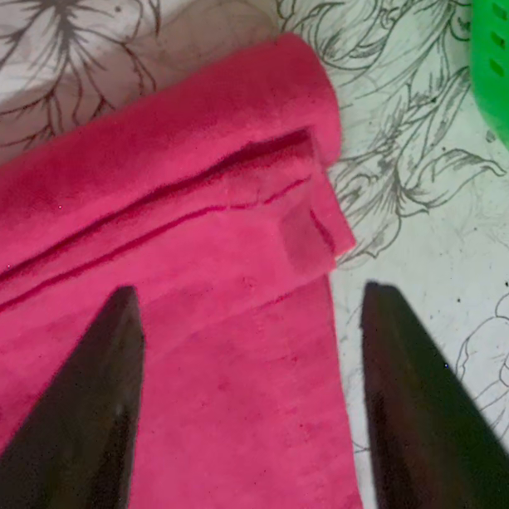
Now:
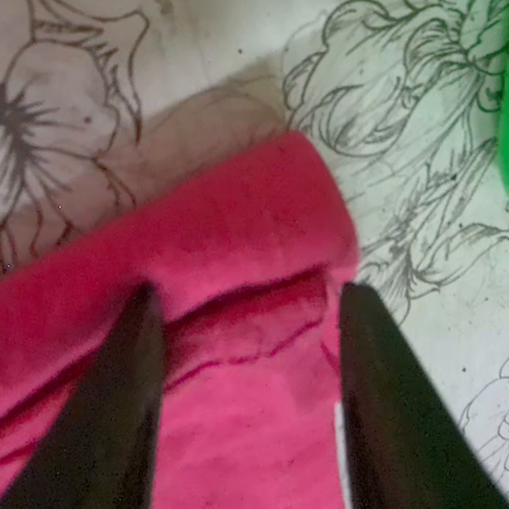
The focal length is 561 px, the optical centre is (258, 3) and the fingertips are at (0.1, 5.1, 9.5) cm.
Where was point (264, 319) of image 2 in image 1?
[262, 172]
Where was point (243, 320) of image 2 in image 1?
[245, 173]
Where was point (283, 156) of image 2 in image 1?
[277, 47]
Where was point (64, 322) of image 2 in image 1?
[101, 169]
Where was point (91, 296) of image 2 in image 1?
[123, 152]
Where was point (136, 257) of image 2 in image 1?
[159, 123]
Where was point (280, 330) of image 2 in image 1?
[275, 181]
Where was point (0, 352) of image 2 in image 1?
[50, 187]
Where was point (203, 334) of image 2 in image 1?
[211, 185]
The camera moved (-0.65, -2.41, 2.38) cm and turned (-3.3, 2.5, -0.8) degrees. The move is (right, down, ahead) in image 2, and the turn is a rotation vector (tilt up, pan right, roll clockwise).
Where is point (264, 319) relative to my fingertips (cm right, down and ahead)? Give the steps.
Same point in image 1: (262, 172)
Lens distortion: small
Corrected for the turn = (262, 172) rotated by (3.3, -2.5, 0.8) degrees = (236, 137)
Parallax in y = 137 - 319 = -182 px
Pixels from centre = 137 - 3 = 134 px
Depth = (focal length * move down - pixels from centre * move ahead) / parallax = (561 * (-2.41) - 134 * 2.38) / (-182) = (-1352.01 - 318.92) / (-182) = -1670.93 / (-182) = 9.2 cm
Right of the camera ≈ 0.1 cm
Down from the camera ≈ 4.8 cm
From the fingertips = (right, down, depth) - fingertips = (0.1, 4.8, 9.2) - (0.1, 5.1, 9.5) = (0.0, -0.3, -0.3) cm
Is that point where the fingertips would close? yes
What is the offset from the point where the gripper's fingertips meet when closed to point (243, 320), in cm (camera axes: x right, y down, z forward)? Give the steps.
Same point in image 1: (245, 173)
Lens distortion: small
Corrected for the turn = (245, 173) rotated by (3.3, -2.5, 0.8) degrees = (219, 138)
Parallax in y = 138 - 320 = -182 px
Pixels from centre = 138 - 3 = 135 px
Depth = (focal length * move down - pixels from centre * move ahead) / parallax = (561 * (-2.41) - 135 * 2.38) / (-182) = (-1352.01 - 321.3) / (-182) = -1673.31 / (-182) = 9.2 cm
Right of the camera ≈ -0.2 cm
Down from the camera ≈ 4.9 cm
From the fingertips = (right, down, depth) - fingertips = (-0.2, 4.9, 9.2) - (0.1, 5.1, 9.5) = (-0.3, -0.2, -0.3) cm
Is that point where the fingertips would close? yes
